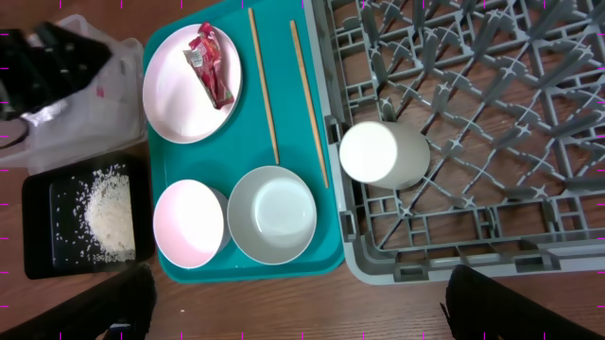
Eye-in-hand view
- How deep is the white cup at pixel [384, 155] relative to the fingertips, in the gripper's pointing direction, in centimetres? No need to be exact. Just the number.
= 18
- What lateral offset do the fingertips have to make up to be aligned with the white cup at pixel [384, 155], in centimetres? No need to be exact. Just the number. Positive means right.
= 7
